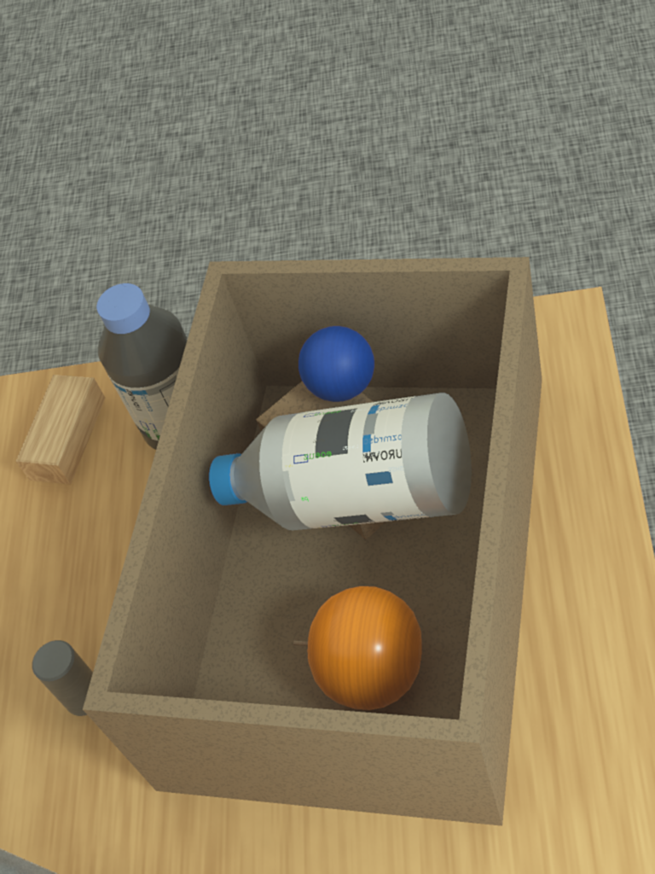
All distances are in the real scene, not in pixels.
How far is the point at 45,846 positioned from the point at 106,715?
0.456 feet

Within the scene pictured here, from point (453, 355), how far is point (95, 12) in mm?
1867

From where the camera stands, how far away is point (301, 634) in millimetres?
769

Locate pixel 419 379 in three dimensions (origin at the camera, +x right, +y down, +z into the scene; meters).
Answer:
(0.061, -0.039, 0.850)

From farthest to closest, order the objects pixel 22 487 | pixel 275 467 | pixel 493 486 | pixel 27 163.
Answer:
1. pixel 27 163
2. pixel 22 487
3. pixel 275 467
4. pixel 493 486

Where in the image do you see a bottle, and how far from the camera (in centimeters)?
(141, 355), 79.6 centimeters

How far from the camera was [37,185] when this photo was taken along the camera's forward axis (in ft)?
7.17

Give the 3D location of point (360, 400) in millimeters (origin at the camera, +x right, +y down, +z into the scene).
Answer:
(21, -23, 801)

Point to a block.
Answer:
[60,429]

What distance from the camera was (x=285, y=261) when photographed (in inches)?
30.98

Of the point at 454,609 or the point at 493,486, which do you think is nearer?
the point at 493,486

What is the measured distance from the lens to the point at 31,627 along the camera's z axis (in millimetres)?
815

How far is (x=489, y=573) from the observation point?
25.00 inches

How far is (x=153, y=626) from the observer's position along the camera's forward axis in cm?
69.8

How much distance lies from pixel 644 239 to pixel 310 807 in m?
1.32

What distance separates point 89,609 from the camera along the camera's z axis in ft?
2.67

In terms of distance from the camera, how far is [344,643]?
68.7 cm

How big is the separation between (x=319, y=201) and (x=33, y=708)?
136.6 centimetres

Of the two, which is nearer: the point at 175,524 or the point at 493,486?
the point at 493,486
